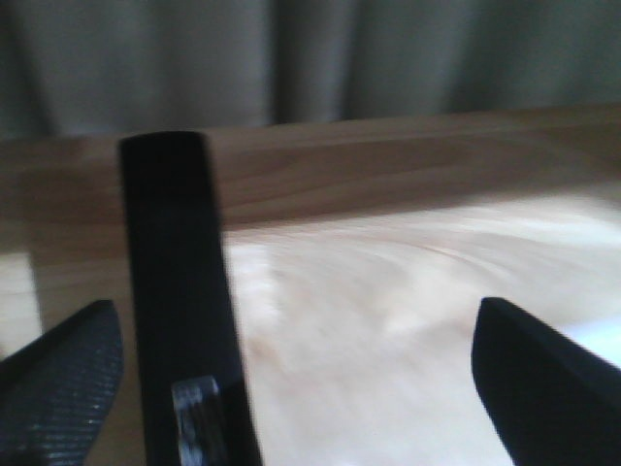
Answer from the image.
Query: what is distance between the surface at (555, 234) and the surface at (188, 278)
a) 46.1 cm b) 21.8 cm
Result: b
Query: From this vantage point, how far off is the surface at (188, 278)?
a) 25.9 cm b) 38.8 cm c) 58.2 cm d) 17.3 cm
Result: d
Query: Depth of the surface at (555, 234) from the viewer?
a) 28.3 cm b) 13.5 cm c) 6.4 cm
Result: a
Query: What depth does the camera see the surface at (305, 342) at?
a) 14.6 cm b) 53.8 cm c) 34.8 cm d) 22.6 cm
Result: d
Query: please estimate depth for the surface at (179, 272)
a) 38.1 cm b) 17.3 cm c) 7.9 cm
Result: b
